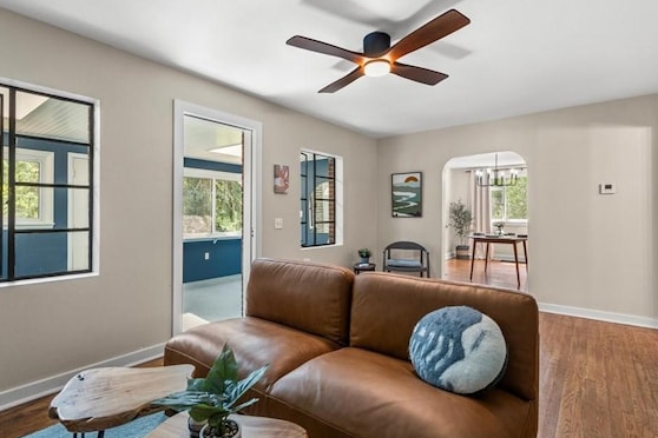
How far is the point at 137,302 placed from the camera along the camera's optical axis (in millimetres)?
2786

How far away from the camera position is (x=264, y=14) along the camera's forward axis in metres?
2.23

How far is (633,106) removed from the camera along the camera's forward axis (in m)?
3.95

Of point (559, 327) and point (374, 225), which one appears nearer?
point (559, 327)

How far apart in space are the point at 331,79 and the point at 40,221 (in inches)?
107

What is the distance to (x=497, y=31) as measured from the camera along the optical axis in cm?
249

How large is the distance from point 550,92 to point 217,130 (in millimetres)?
4055

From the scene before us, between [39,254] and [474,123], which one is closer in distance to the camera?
[39,254]

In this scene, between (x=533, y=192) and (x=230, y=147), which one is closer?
(x=533, y=192)

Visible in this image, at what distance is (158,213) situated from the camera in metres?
2.93

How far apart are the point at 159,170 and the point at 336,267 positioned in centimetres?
185

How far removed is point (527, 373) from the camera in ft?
5.08

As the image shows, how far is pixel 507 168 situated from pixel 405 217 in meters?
4.19

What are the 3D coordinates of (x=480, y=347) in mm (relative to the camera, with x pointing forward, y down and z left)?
(1459, 537, -627)

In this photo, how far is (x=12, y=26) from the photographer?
84.0 inches

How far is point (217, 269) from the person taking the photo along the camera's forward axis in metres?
6.64

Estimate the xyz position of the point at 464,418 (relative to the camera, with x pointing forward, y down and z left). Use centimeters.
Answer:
(128, 73, -49)

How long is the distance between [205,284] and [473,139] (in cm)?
514

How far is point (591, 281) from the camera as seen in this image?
4.17 m

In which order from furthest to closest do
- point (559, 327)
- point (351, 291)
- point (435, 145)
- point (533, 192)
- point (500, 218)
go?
point (500, 218) > point (435, 145) > point (533, 192) > point (559, 327) > point (351, 291)

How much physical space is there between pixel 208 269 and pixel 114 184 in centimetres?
404

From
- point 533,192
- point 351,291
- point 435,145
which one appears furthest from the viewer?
point 435,145

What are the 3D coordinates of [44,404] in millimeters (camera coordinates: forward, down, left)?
(2150, 1214, 1865)
